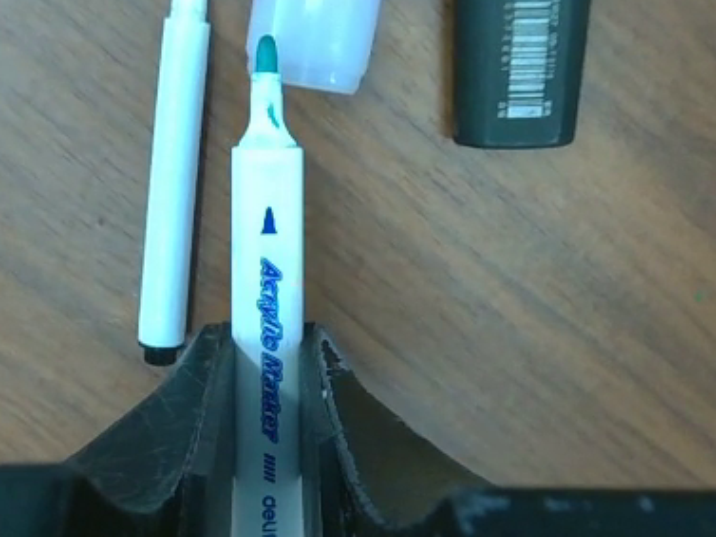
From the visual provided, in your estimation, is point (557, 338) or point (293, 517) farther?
point (557, 338)

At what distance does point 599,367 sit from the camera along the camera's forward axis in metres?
0.175

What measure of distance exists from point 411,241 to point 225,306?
43 mm

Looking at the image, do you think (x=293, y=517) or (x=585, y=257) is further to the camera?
(x=585, y=257)

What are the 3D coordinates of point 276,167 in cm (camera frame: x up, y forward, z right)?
(1.8, 13.1, -1.5)

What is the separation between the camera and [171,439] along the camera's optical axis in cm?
8.7

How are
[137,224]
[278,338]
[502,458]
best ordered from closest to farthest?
[278,338], [137,224], [502,458]

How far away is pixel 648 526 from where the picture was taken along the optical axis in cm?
3.5

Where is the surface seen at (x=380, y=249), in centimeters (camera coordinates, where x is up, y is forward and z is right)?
(0.4, 16.2, 0.5)

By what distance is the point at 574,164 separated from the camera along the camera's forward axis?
0.531ft

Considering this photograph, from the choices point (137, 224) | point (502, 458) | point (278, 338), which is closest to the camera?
point (278, 338)

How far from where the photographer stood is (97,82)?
147 millimetres

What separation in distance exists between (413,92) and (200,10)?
0.046m

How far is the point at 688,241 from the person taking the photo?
169mm

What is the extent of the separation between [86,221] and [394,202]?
0.066m

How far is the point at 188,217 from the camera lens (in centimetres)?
15.1

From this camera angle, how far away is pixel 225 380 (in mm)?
112

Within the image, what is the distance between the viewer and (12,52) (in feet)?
0.470

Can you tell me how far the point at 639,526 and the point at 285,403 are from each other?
0.102m

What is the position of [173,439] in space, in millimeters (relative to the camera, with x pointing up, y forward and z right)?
(-20, 87, -22)

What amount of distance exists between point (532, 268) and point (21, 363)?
115 mm

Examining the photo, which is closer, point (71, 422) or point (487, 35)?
point (487, 35)
